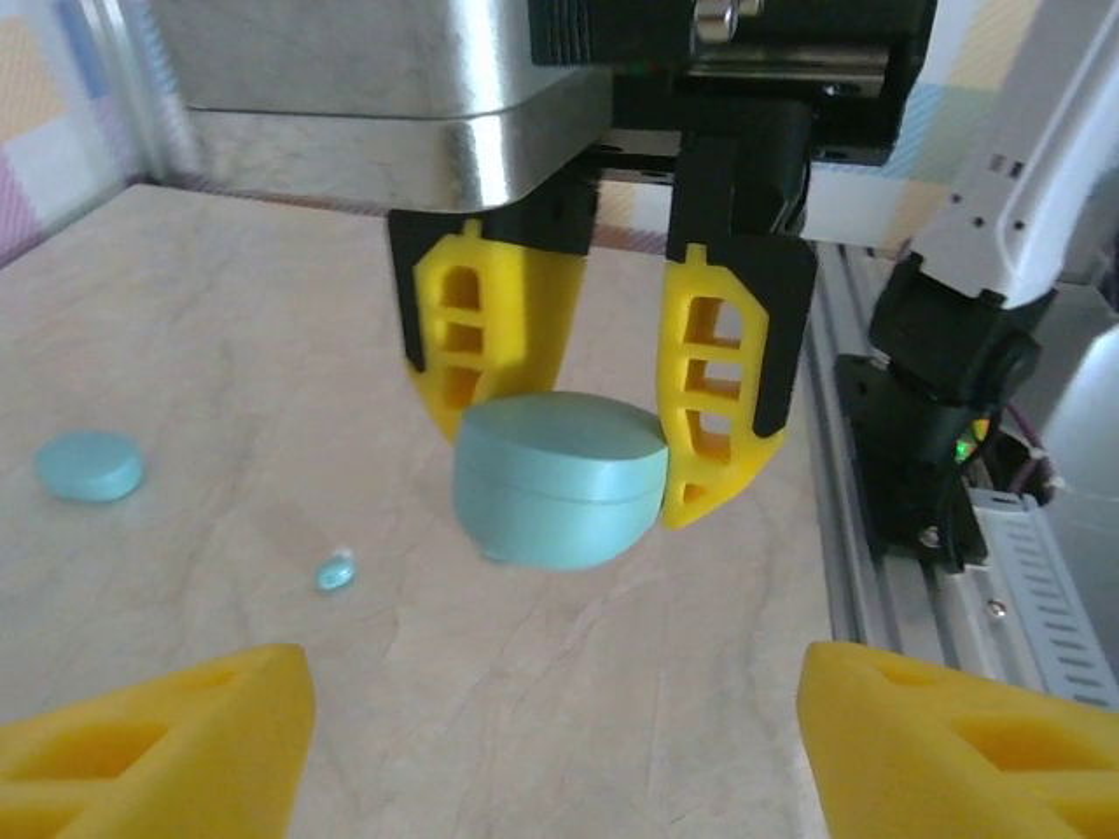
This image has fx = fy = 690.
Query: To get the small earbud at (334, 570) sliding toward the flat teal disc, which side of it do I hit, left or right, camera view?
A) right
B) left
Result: A
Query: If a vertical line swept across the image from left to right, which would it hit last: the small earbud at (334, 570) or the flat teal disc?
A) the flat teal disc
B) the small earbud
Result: B
